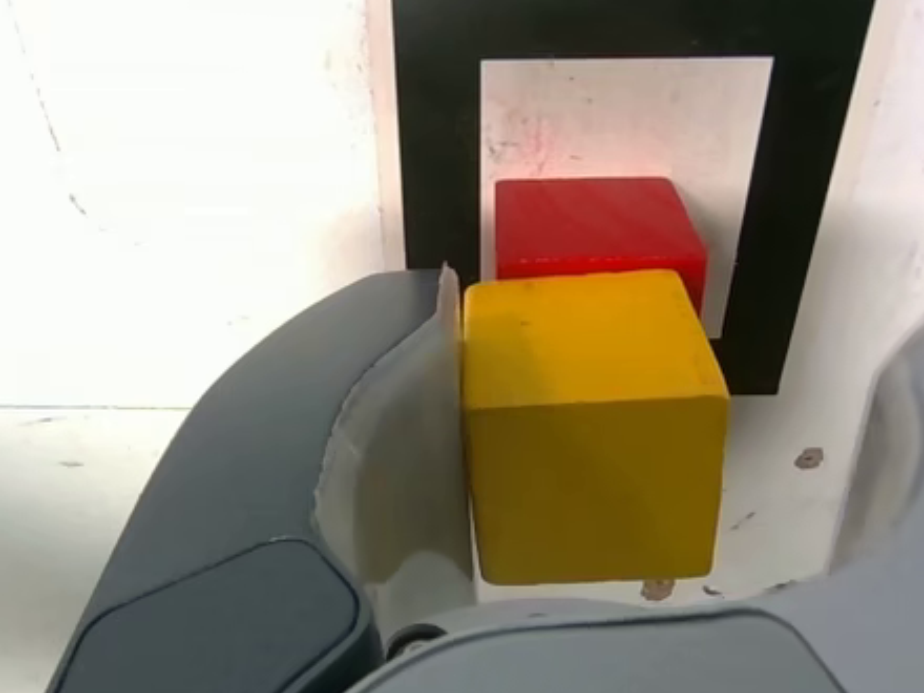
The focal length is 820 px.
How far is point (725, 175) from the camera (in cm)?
18.4
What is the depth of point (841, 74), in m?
0.17
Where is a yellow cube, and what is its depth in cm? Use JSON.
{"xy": [591, 421], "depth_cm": 12.3}
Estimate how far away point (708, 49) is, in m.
0.17
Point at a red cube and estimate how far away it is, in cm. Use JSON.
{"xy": [599, 234], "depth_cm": 16.3}
